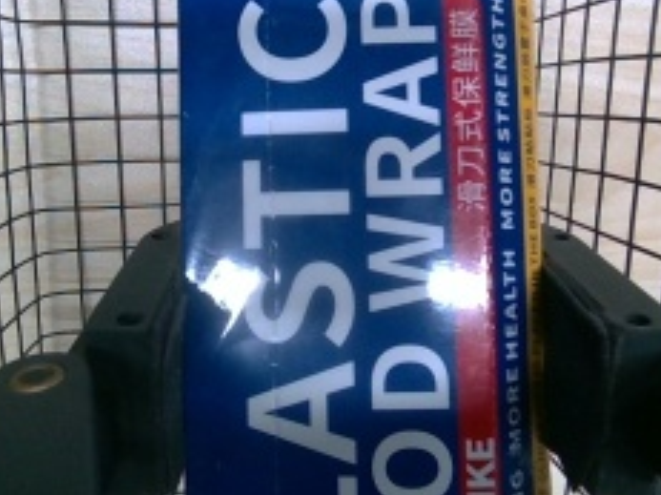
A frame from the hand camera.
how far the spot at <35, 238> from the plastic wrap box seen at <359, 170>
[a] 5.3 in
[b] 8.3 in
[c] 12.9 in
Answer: a
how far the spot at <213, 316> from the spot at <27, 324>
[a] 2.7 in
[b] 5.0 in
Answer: b
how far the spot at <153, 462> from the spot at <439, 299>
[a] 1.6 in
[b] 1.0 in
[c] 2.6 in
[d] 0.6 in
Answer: a
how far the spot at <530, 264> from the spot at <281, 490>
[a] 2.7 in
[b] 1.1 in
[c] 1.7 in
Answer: c
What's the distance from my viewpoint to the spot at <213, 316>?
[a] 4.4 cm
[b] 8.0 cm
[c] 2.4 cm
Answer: b
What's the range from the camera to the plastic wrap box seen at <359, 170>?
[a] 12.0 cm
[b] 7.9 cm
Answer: b
